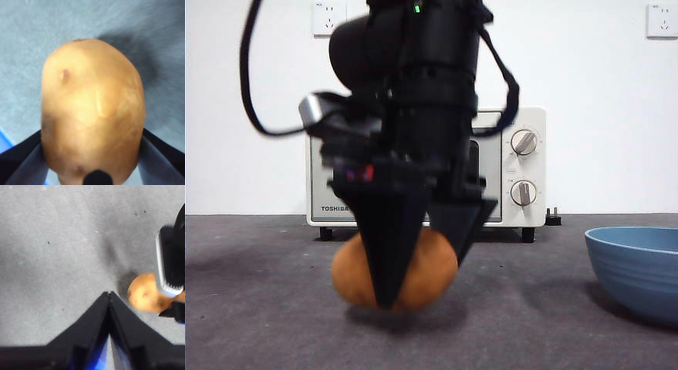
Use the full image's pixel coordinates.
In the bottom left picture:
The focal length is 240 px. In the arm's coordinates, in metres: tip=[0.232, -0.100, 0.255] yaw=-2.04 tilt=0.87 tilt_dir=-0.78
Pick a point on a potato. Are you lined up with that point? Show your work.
Potato: at (144, 292)
Where the gripper would land if lowered vertically: (49, 348)
Gap right in the image ~ 0.128 m
Gap up in the image ~ 0.076 m
Image right, in the arm's axes = (cos(yaw), sin(yaw)) = (cos(-2.04), sin(-2.04)) = (-0.452, -0.892)
Image up, in the arm's axes = (-sin(yaw), cos(yaw)) = (0.892, -0.452)
Move = gap right * image right + gap up * image up = 0.128 * (-0.452, -0.892) + 0.076 * (0.892, -0.452) = (0.010, -0.149) m
Goal = tip + move = (0.232, -0.100) + (0.010, -0.149) = (0.242, -0.249) m
Length of the move = sqrt(0.010**2 + (-0.149)**2) = 0.149 m
Lined up (within 0.02 m)? 0.149 >= 0.02, so no
